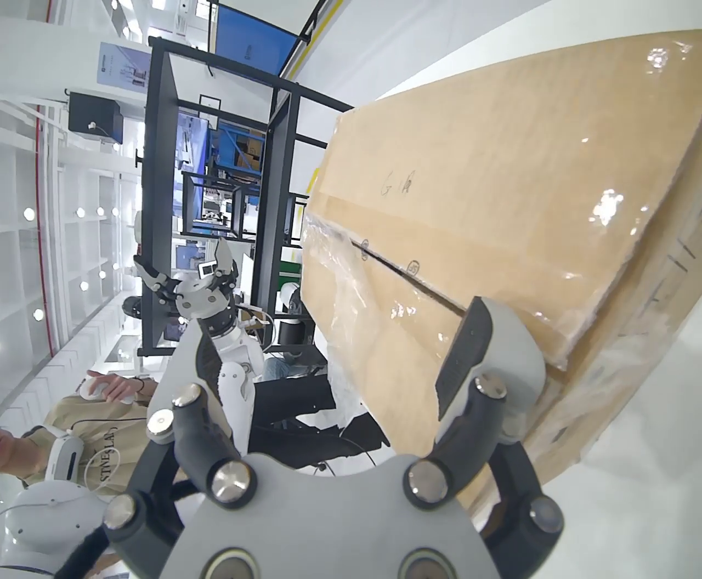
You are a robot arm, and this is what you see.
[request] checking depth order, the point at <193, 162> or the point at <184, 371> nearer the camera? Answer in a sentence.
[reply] Depth-wise, of the point at <193, 162> and the point at <184, 371>, the nearer is the point at <184, 371>.
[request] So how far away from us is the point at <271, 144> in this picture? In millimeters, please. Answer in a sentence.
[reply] The range from the camera to the point at <271, 144> is 909 mm.
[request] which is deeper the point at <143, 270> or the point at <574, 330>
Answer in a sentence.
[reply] Of the pair the point at <143, 270> and the point at <574, 330>, the one farther out is the point at <143, 270>.
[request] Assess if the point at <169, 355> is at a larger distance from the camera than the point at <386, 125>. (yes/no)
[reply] yes
